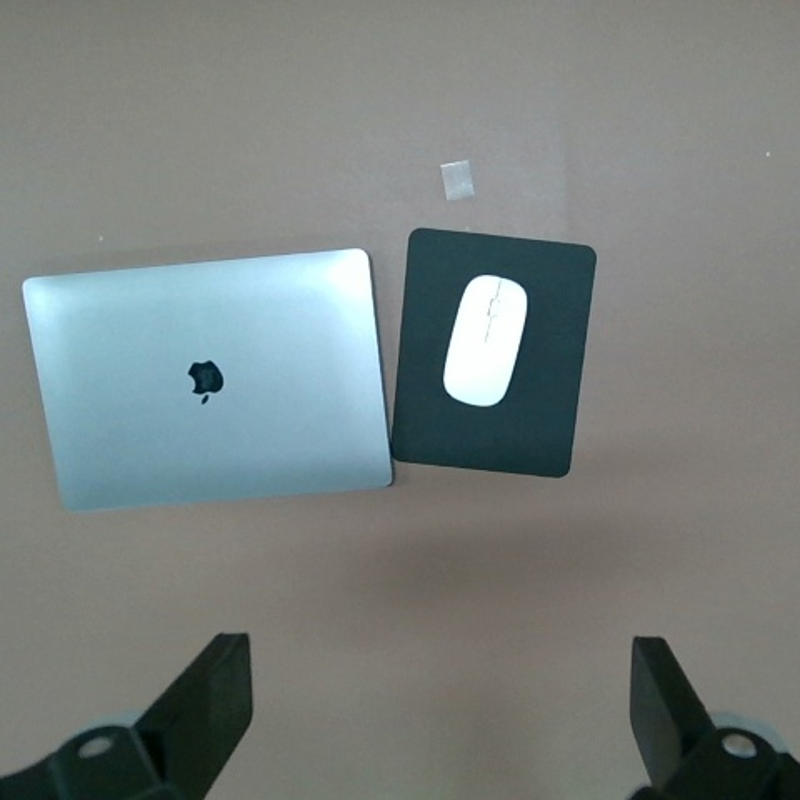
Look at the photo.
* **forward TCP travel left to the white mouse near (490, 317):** 407 millimetres
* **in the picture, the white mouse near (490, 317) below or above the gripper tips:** above
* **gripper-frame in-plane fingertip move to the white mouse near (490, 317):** 16 millimetres right; 105 millimetres up
